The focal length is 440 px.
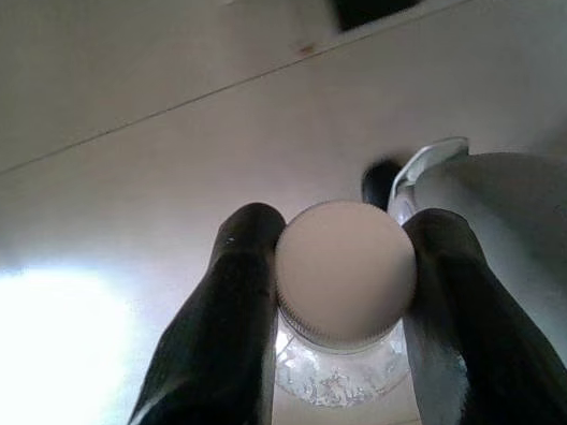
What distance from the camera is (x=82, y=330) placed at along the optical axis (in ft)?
2.648

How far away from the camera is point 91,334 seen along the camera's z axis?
80.5 cm

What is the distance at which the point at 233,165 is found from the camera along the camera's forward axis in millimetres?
678

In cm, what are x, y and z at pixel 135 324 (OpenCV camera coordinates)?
(-25.7, 19.6, 78.1)

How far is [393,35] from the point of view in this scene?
59.4cm

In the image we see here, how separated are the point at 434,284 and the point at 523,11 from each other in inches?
24.98

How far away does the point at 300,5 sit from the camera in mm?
604

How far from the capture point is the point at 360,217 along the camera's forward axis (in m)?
0.088

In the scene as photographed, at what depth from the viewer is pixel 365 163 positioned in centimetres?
64.1

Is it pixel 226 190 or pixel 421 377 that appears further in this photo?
pixel 226 190

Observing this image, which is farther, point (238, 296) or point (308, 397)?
point (308, 397)

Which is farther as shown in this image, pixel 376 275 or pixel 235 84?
pixel 235 84

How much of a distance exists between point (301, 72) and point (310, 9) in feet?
0.278

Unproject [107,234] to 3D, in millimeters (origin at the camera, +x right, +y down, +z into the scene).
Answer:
(-291, 36, 747)

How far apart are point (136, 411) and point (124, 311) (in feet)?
2.541

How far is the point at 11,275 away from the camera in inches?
31.95

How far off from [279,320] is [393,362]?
1.26 inches

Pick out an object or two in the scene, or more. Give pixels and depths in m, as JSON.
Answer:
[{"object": "capped bottle", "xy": [344, 278], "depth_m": 0.084}]
